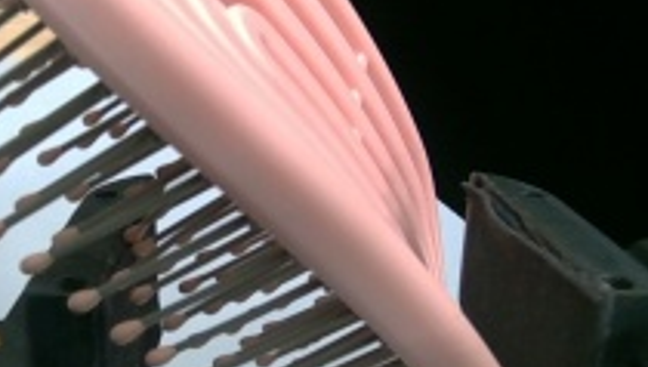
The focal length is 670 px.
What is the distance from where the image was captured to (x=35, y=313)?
0.071 meters

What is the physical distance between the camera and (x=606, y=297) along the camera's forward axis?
0.244 feet

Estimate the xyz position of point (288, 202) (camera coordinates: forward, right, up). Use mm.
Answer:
(65, -4, -2)

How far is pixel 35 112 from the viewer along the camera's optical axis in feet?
1.236

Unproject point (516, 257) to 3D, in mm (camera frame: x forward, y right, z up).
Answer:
(90, 25, -10)

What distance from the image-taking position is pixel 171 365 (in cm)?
27.9

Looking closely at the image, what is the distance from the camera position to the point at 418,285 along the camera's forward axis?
7.3 cm

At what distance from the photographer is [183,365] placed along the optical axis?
28.2cm

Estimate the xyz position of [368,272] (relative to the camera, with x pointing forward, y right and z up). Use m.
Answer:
(0.070, 0.004, -0.009)

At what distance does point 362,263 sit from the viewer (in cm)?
7.0

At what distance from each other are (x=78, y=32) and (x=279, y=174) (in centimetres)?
2.2

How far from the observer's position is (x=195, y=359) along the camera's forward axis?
11.31 inches

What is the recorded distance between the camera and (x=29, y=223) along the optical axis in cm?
30.6
